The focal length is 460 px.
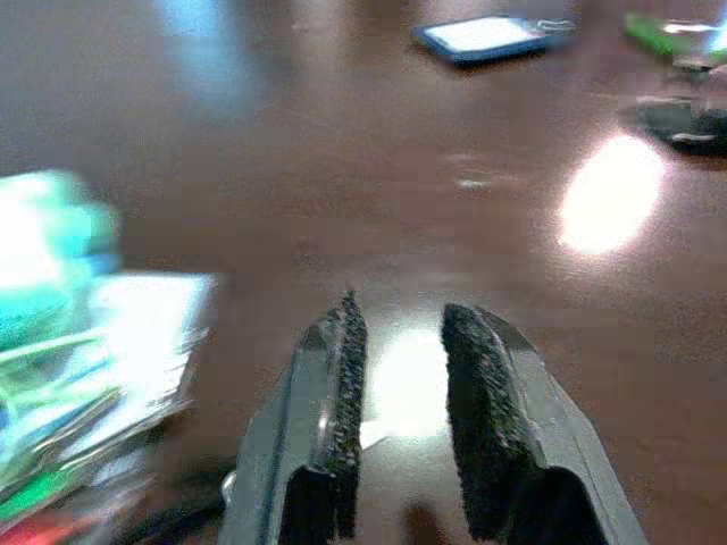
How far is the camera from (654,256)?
0.689 ft

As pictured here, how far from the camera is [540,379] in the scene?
78 millimetres

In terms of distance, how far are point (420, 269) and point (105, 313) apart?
134 mm

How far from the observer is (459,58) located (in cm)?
37.1

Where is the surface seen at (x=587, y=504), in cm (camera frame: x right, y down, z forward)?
(3.0, 3.2, 6.2)

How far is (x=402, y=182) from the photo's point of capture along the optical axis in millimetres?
253

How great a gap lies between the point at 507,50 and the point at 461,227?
0.787 feet

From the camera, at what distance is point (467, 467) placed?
0.085 metres

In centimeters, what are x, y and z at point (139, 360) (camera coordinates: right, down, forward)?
(-8.3, 3.5, 17.0)

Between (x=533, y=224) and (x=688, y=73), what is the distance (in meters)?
0.251

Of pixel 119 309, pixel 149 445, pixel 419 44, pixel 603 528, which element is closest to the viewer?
pixel 603 528

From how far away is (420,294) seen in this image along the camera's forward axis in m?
0.196

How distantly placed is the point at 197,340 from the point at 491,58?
337mm

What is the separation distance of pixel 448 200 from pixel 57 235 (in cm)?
17.4

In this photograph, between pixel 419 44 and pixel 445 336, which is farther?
pixel 419 44

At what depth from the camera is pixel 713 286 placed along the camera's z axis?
198mm

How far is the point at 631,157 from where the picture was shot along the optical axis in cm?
26.7

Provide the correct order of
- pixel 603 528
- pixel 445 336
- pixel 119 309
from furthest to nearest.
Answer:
pixel 119 309, pixel 445 336, pixel 603 528

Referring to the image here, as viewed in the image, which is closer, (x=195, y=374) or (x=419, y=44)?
(x=195, y=374)

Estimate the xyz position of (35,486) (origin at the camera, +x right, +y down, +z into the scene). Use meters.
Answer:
(-0.093, 0.062, 0.130)

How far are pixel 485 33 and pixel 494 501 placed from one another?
0.417 metres

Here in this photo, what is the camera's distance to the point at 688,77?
351mm

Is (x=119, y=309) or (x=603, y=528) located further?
(x=119, y=309)
